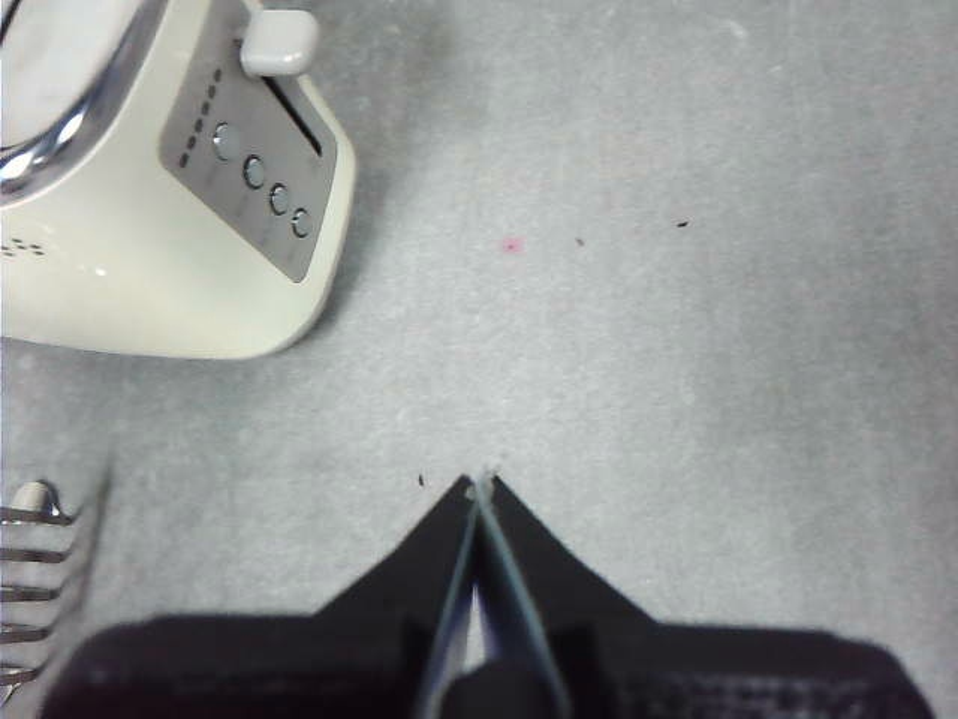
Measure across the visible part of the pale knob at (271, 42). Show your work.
Actual span ≈ 2.9 cm
Opposite edges: (243, 41), (316, 44)
Span in pixels = sqrt((316 - 243)^2 + (44 - 41)^2) = 73 px
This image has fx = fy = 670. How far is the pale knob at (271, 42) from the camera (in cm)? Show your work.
Depth = focal length * actual span / span in pixels = 670 * 2.9 / 73 = 26.6 cm
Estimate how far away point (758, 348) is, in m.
0.32
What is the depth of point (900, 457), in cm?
29.3
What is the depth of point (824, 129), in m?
0.35
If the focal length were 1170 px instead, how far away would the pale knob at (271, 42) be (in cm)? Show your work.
Depth = focal length * actual span / span in pixels = 1170 * 2.9 / 73 = 46.5 cm
